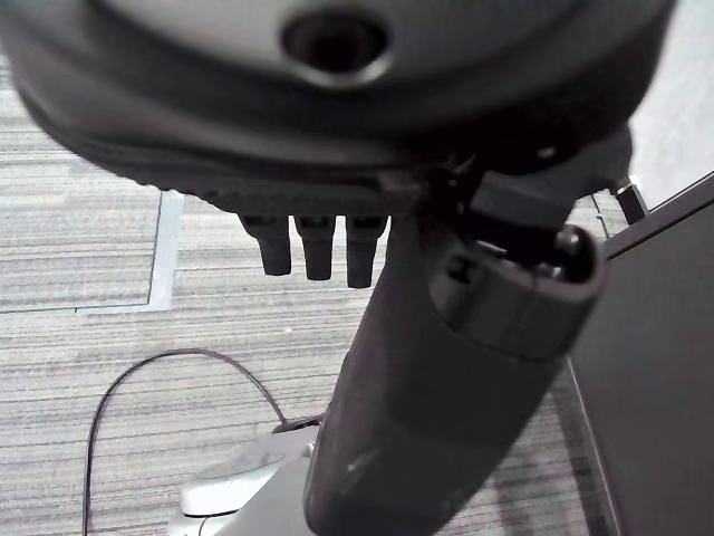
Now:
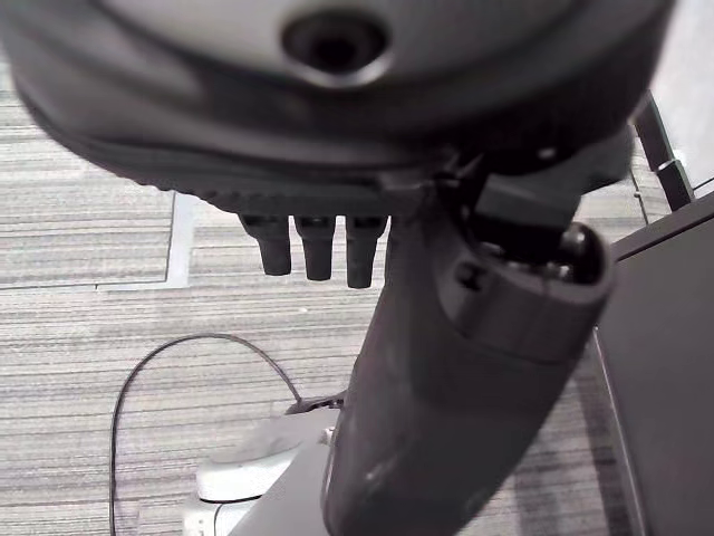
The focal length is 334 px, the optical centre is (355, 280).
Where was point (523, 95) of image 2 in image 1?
on the gripper
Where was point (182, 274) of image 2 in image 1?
moved
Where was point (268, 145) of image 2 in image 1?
on the gripper
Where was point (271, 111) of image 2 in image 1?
on the gripper
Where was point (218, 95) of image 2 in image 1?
on the gripper
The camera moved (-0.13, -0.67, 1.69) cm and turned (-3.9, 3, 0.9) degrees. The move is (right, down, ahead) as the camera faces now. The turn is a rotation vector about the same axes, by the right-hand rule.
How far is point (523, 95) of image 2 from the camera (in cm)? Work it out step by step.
Same point in image 1: it moves with the camera, so can't triangulate
Estimated depth: about 4.6 cm
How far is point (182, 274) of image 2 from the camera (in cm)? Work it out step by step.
Same point in image 1: it moved, so can't triangulate
Estimated depth: about 5.3 cm
